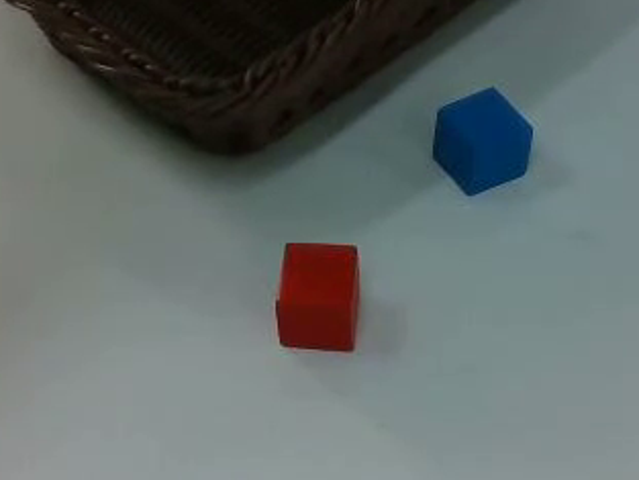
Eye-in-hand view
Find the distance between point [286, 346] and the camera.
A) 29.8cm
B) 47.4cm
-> B
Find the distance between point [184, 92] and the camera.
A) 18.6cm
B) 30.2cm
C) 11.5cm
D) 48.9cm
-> D
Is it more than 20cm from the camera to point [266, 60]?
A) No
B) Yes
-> B
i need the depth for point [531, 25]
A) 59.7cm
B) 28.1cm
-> A
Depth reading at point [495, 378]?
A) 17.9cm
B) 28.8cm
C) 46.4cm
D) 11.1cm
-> C
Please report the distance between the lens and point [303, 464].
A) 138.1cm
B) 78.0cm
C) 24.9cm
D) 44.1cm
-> D
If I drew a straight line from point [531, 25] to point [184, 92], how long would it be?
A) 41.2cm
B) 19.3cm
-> B
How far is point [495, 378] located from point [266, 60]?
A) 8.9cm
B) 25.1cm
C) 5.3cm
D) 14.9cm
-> D
